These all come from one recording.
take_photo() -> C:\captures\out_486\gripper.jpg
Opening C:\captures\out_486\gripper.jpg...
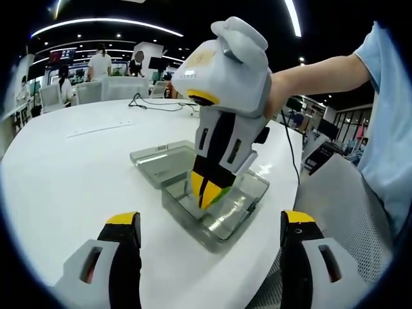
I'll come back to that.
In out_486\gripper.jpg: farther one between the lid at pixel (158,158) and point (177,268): lid at pixel (158,158)
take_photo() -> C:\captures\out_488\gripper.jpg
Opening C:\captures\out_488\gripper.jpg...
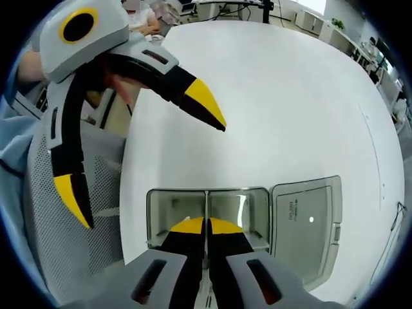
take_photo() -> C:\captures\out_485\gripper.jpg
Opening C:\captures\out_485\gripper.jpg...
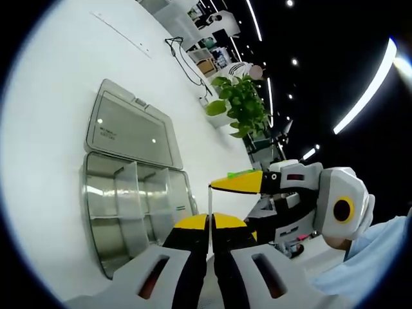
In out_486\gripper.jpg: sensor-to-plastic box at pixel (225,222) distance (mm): 194
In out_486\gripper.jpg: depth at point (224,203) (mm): 230
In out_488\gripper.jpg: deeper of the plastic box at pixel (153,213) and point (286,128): point (286,128)
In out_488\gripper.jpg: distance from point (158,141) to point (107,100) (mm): 1700
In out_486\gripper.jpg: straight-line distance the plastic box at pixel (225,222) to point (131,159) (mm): 204
